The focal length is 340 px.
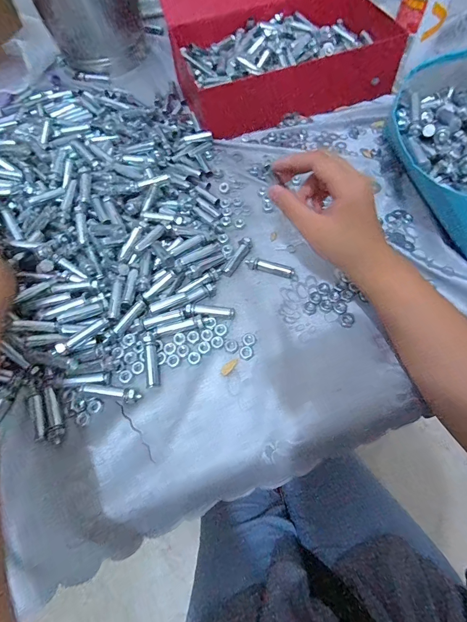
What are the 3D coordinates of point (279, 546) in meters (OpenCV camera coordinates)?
(0.061, 0.308, 0.442)

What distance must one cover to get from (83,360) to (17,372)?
64mm

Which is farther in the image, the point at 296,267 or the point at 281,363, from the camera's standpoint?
the point at 296,267

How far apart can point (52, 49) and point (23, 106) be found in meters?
0.12

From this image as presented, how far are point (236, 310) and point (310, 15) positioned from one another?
50.6 centimetres

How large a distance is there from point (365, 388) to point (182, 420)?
176 millimetres

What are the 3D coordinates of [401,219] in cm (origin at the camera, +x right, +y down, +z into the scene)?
(20.2, -11.1, 40.3)

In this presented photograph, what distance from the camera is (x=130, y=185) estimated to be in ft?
1.31

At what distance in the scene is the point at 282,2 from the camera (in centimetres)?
51.7

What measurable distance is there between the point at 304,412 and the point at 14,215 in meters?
0.41

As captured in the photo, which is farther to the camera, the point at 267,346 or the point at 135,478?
the point at 267,346

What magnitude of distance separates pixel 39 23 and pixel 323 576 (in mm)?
913

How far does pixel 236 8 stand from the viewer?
20.41 inches

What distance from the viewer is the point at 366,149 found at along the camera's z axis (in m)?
0.46

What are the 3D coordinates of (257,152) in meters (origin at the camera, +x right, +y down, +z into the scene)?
(0.035, -0.224, 0.474)

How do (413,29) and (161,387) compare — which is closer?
(161,387)

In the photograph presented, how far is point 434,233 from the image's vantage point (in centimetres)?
37.7

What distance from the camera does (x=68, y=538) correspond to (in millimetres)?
278

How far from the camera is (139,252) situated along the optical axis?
0.38 m

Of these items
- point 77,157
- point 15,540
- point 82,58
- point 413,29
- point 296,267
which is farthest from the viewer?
point 82,58

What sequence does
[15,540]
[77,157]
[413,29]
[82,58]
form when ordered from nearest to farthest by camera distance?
[15,540]
[77,157]
[413,29]
[82,58]

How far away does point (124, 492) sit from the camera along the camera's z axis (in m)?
0.29

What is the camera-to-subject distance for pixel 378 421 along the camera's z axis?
0.31 m
